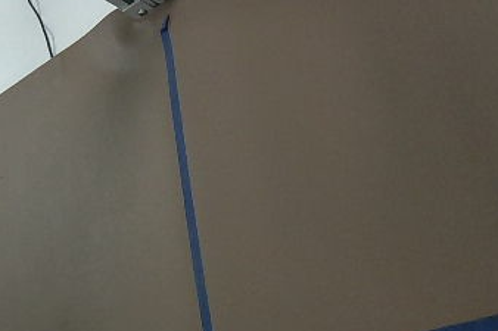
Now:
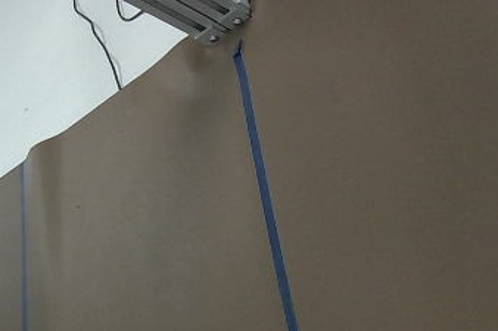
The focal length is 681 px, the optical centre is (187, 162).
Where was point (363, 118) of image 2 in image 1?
[280, 97]
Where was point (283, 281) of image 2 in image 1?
[197, 255]
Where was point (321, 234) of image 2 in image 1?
[235, 210]
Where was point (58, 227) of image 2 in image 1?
out of view
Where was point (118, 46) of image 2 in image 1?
[52, 16]
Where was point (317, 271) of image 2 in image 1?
[229, 246]
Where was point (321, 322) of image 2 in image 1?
[231, 296]
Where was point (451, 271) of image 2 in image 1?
[353, 248]
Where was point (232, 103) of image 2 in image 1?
[157, 77]
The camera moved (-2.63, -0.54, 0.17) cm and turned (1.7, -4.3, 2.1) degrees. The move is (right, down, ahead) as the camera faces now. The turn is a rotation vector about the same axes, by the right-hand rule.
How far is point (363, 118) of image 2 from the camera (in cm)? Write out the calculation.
Same point in image 1: (280, 97)
Lens distortion: small
With the camera's turn undone = (280, 97) rotated by (-1.7, 4.3, -2.1) degrees = (330, 112)
Parallax in x = 330 - 363 = -33 px
Pixels from centre = 330 - 187 = 143 px
Depth = (focal length * move right - pixels from centre * move ahead) / parallax = (681 * (-2.63) - 143 * 0.17) / (-33) = (-1791.03 - 24.31) / (-33) = -1815.34 / (-33) = 55.0 cm
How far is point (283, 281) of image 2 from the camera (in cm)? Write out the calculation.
Same point in image 1: (197, 255)
Lens distortion: small
With the camera's turn undone = (197, 255) rotated by (-1.7, 4.3, -2.1) degrees = (252, 275)
Parallax in x = 252 - 283 = -31 px
Pixels from centre = 252 - 187 = 65 px
Depth = (focal length * move right - pixels from centre * move ahead) / parallax = (681 * (-2.63) - 65 * 0.17) / (-31) = (-1791.03 - 11.05) / (-31) = -1802.08 / (-31) = 58.1 cm
